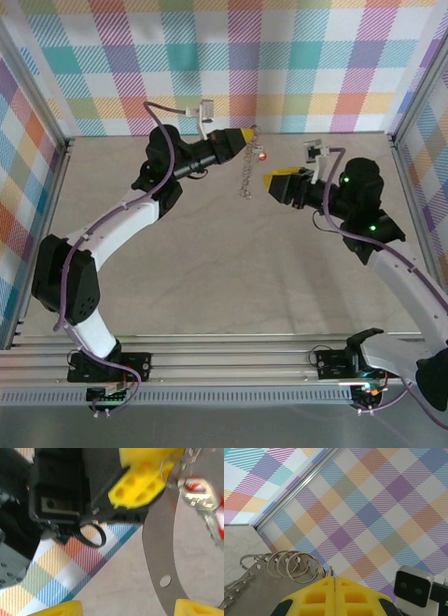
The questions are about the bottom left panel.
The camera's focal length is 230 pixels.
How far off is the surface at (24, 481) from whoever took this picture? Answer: about 21.3 cm
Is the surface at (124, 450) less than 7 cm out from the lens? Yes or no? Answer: no
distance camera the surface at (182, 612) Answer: about 7.9 cm
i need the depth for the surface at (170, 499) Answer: about 12.8 cm
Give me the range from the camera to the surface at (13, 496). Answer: about 21.3 cm
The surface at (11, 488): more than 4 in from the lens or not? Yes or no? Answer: yes
